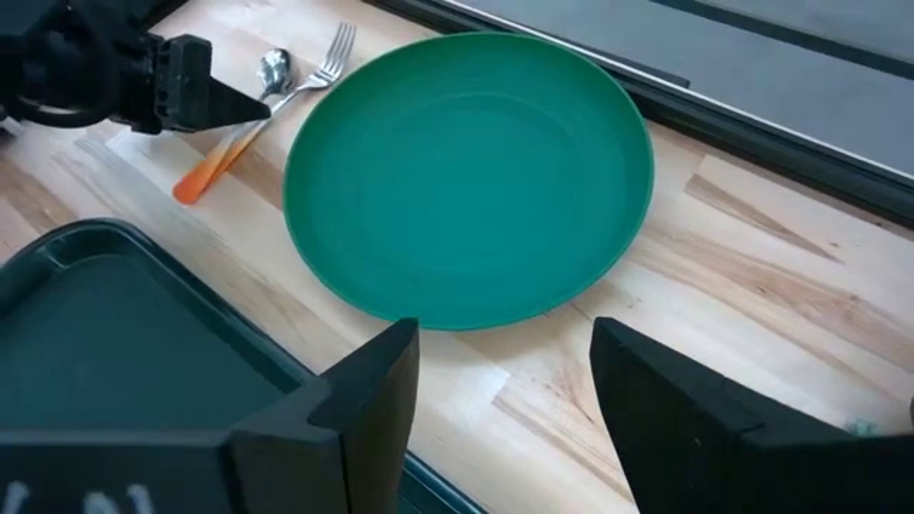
Query: Which way and how far, on each of its three axes, should the hand travel to reach the spoon at (277, 69) (centimeters)? No need to be exact.
Result: 19 to the left, then 7 up, then 39 forward
Query: In order to align with the fork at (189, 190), should the arm translate left or right?
Result: left
Query: How deep is the plate at (471, 164) relative to the fingertips, in the gripper's pointing direction (centimeters)? No need to be exact.
Result: 27
Query: Say the depth of the fork. I need it in centimeters. No need to be exact.
Result: 39
